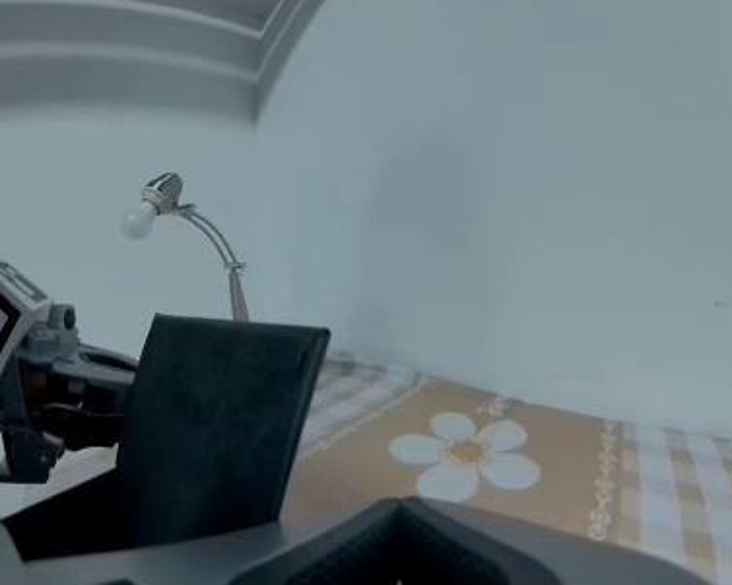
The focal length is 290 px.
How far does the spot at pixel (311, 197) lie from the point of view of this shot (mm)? 706mm
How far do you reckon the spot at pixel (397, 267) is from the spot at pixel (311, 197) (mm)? 302mm
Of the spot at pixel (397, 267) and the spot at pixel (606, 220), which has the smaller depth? The spot at pixel (606, 220)
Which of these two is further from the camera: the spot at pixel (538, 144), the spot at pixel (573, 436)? The spot at pixel (538, 144)
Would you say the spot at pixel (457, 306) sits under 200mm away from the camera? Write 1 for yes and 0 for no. 0
